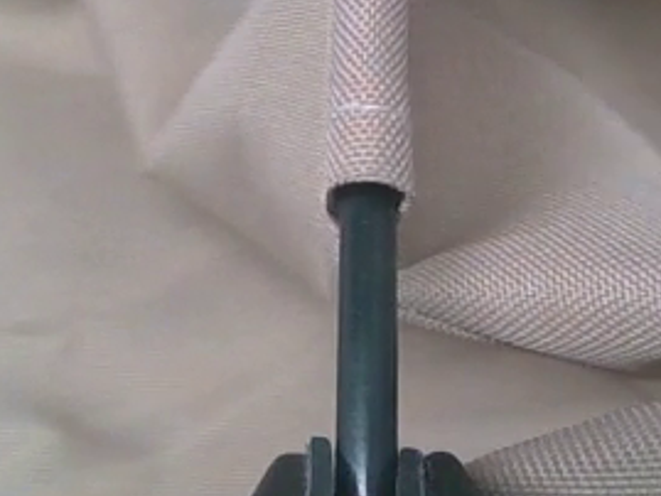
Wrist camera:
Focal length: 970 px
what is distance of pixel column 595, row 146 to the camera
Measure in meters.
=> It's about 0.137m away.
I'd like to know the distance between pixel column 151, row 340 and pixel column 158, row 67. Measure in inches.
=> Approximately 2.3in.
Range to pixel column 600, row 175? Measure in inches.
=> The depth is 5.1in.
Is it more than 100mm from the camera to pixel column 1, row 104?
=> yes
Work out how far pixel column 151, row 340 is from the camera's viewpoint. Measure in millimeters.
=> Close to 211mm.
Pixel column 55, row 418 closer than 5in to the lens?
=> no
